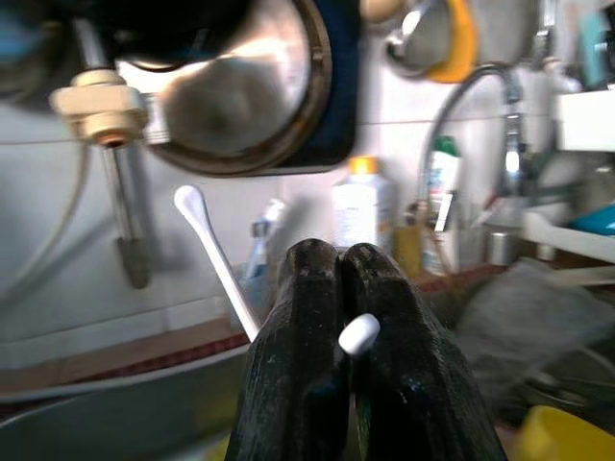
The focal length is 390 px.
Q1. Need to know the nearer one: the surface at (537, 214) or the surface at (360, 180).
A1. surface at (360, 180)

Q2. How much extra depth does the surface at (479, 21) have over the surface at (431, 346), in centimetres? Roughly is fine. Number only.
A2. 60

Q3. nearer the camera? the surface at (560, 103) or the surface at (63, 90)
A3. surface at (63, 90)

Q4. What's the range from the camera to the surface at (481, 263), in centimetres? Roughly is fine. Number only.
A4. 75

Q5. How far do you reckon the surface at (537, 214) is from the surface at (63, 90), in centimetres? Roughly is fine. Number only.
A5. 76

